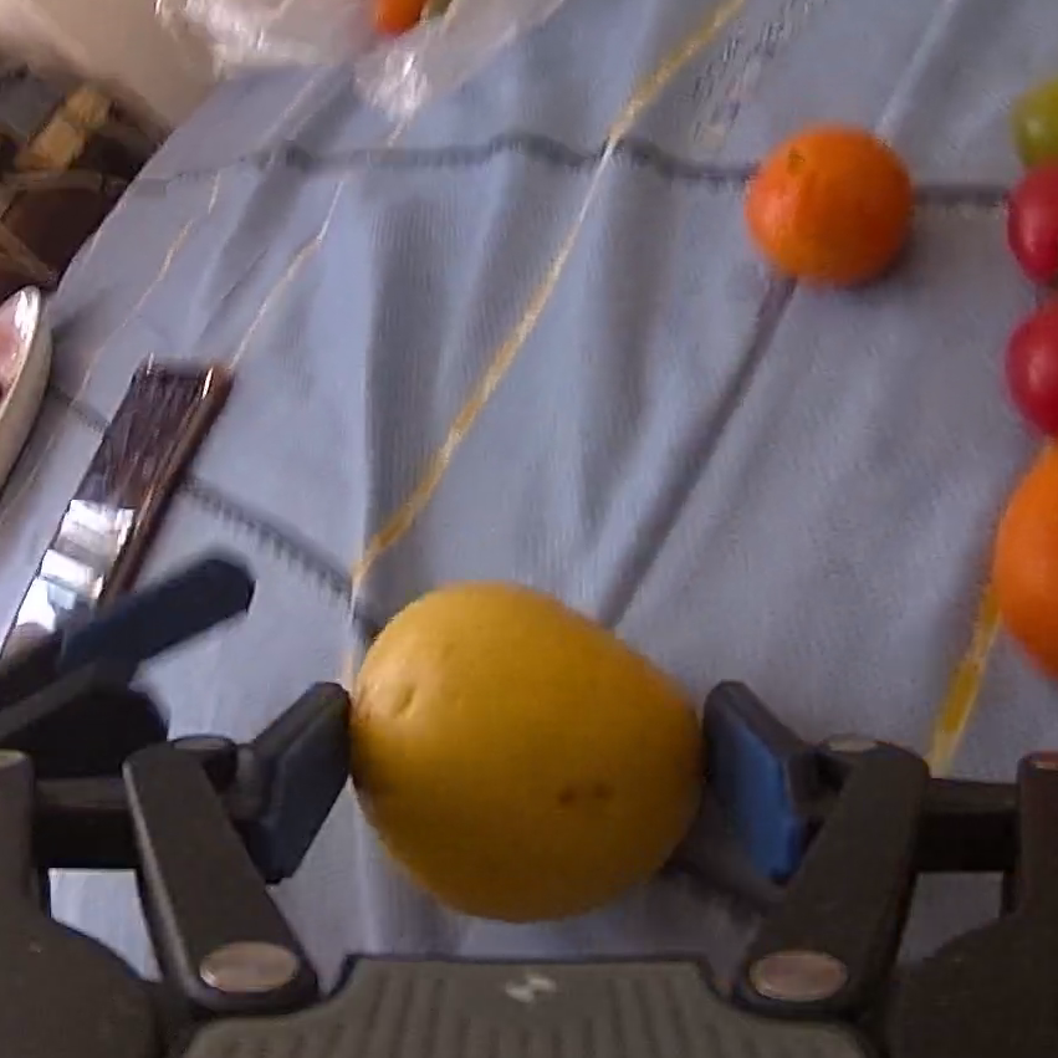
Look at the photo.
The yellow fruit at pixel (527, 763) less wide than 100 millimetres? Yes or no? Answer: Yes.
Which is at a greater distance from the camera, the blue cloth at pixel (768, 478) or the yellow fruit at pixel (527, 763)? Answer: The blue cloth.
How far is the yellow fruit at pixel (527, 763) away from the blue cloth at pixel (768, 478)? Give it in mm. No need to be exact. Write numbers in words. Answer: One hundred millimetres.
